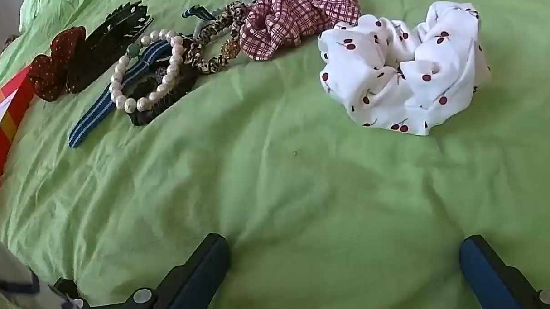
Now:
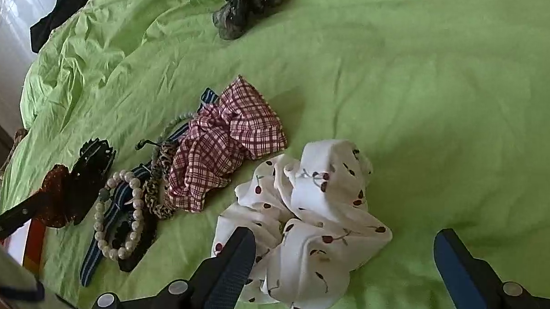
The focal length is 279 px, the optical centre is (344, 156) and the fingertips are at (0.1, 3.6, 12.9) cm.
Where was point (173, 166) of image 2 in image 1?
[252, 12]
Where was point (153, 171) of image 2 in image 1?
[200, 36]
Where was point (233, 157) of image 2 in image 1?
[314, 21]
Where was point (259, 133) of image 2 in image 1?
[343, 7]
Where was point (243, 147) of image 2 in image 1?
[325, 15]
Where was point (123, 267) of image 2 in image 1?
[138, 120]
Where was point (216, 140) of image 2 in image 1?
[300, 4]
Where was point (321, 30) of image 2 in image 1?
out of view
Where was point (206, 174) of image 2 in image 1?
[288, 25]
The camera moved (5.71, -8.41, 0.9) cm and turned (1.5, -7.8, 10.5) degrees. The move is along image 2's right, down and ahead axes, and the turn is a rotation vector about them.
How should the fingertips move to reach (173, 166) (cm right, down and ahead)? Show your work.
Same point in image 1: (252, 12)
Lens distortion: too large to triangulate
Depth by eye ≈ 15.4 cm
Right of the camera ≈ -10.9 cm
Down from the camera ≈ 0.6 cm
From the fingertips = (right, down, depth) - fingertips = (-10.9, 0.6, 15.4) - (0.1, 3.6, 12.9) = (-11.0, -3.0, 2.5) cm
Between the fingers? no
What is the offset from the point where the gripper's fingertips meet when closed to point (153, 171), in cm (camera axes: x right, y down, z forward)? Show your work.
Same point in image 1: (200, 36)
Lens distortion: too large to triangulate
Depth by eye ≈ 18.9 cm
Right of the camera ≈ -15.6 cm
Down from the camera ≈ 1.2 cm
From the fingertips = (right, down, depth) - fingertips = (-15.6, 1.2, 18.9) - (0.1, 3.6, 12.9) = (-15.7, -2.4, 6.0) cm
Between the fingers? no
